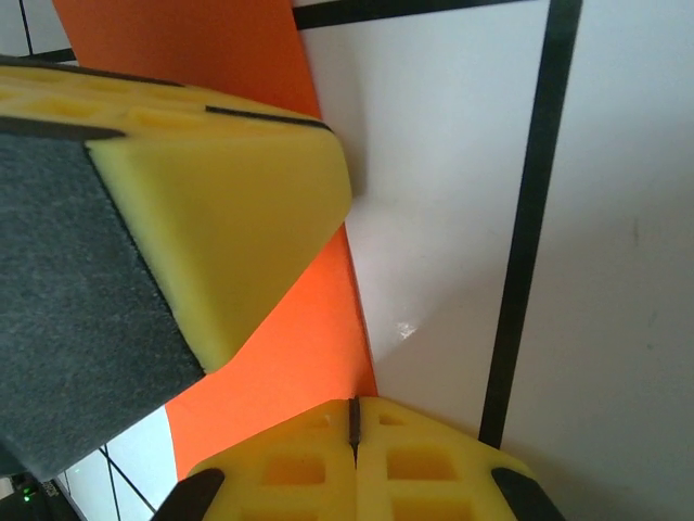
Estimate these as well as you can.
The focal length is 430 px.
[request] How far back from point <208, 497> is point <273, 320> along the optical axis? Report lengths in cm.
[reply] Roughly 4.9 centimeters.
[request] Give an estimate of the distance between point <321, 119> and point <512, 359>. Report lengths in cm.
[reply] That's roughly 5.6 centimeters.
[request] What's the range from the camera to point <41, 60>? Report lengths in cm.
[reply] Approximately 16.4 centimeters.
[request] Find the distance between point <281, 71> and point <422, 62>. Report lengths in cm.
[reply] 3.2 centimeters
